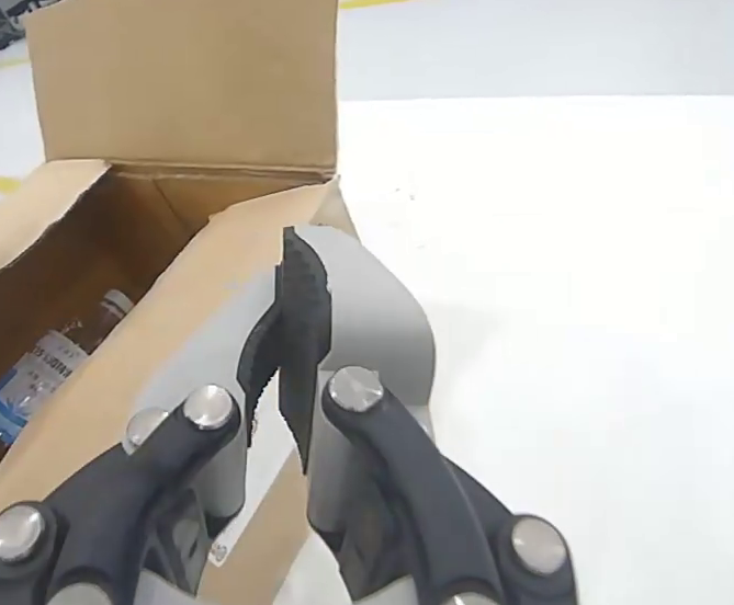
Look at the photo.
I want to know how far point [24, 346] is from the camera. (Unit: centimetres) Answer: 38.4 cm, roughly.
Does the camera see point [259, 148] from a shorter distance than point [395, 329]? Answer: Nope
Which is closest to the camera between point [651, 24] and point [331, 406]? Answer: Closer: point [331, 406]
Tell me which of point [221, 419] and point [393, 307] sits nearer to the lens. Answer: point [221, 419]
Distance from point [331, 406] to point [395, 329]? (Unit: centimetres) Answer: The distance is about 2.3 cm.
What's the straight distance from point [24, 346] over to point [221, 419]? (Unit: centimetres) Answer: My estimate is 39.1 cm.
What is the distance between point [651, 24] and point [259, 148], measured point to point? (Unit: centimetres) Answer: Close to 174.8 cm.
